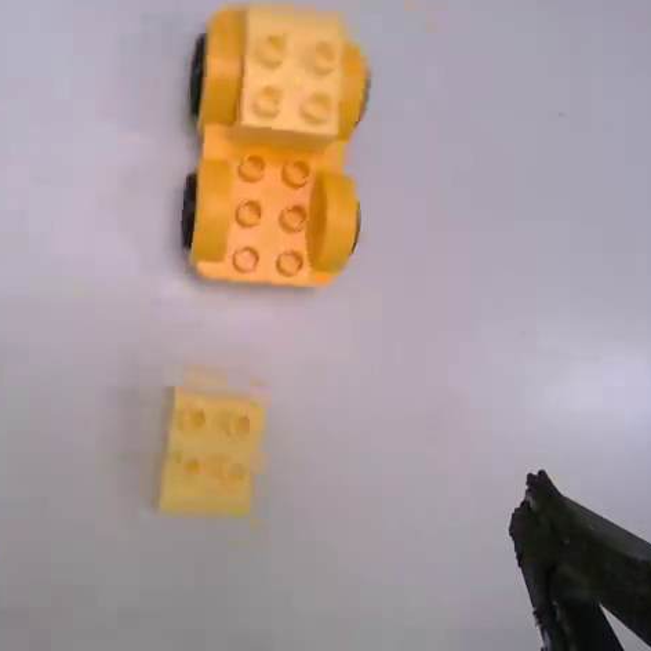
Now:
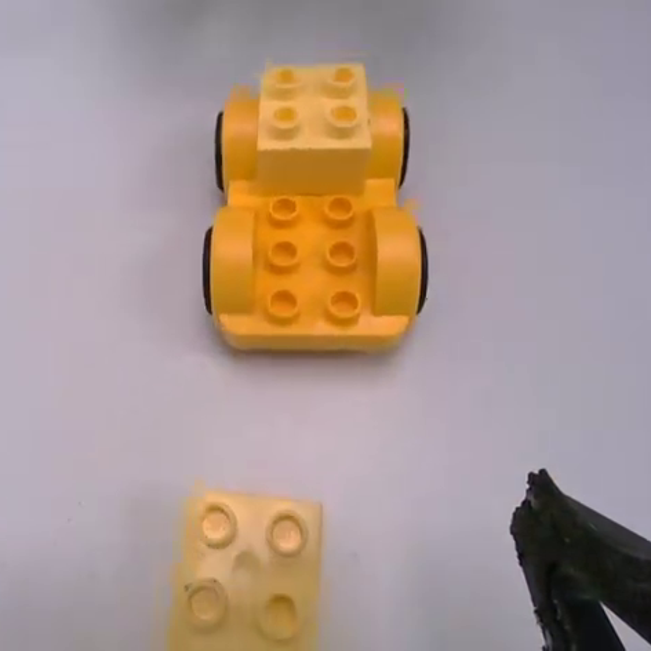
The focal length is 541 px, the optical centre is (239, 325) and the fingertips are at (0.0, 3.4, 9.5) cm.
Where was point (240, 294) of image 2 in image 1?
[215, 245]
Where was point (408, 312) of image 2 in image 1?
[340, 268]
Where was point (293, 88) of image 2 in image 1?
[277, 59]
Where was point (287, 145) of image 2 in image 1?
[268, 123]
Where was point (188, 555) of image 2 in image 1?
[177, 440]
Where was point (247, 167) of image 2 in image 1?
[226, 111]
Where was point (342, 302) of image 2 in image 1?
[292, 260]
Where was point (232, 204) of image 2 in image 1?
[211, 153]
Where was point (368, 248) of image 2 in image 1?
[317, 213]
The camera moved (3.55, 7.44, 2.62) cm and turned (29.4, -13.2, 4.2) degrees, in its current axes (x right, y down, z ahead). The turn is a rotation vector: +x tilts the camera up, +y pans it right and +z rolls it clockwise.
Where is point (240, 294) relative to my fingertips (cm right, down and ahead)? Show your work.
In image 1: (215, 245)
Lens distortion: small
Corrected for the turn = (215, 245) rotated by (-29.4, 13.2, -4.2) degrees = (351, 532)
Parallax in y = 532 − 294 = 238 px
Pixels from centre = 532 − 325 = 207 px
Depth = (focal length × move down − pixels from centre × move ahead) / parallax = (541 × 7.44 − 207 × 2.62) / 238 = (4025.04 − 542.34) / 238 = 3482.7 / 238 = 14.6 cm
Right of the camera = (x − centre x) × depth / focal length = (240 − 239) × 14.6 / 541 = 0.0 cm
Down from the camera = (y − centre y) × depth / focal length = (294 − 325) × 14.6 / 541 = -0.8 cm
Offset = (right, down, depth) − fingertips = (0.0, -0.8, 14.6) − (0.0, 3.4, 9.5) = (0.0, -4.2, 5.1) cm
Is that point where the fingertips would close? no
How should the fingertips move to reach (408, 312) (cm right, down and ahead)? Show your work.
In image 1: (340, 268)
Lens distortion: small
Corrected for the turn = (340, 268) rotated by (-29.4, 13.2, -4.2) degrees = (501, 553)
Parallax in y = 553 − 312 = 241 px
Pixels from centre = 553 − 325 = 228 px
Depth = (focal length × move down − pixels from centre × move ahead) / parallax = (541 × 7.44 − 228 × 2.62) / 241 = (4025.04 − 597.36) / 241 = 3427.68 / 241 = 14.2 cm
Right of the camera = (x − centre x) × depth / focal length = (408 − 239) × 14.2 / 541 = 4.4 cm
Down from the camera = (y − centre y) × depth / focal length = (312 − 325) × 14.2 / 541 = -0.3 cm
Offset = (right, down, depth) − fingertips = (4.4, -0.3, 14.2) − (0.0, 3.4, 9.5) = (4.4, -3.7, 4.7) cm
Is that point where the fingertips would close? no
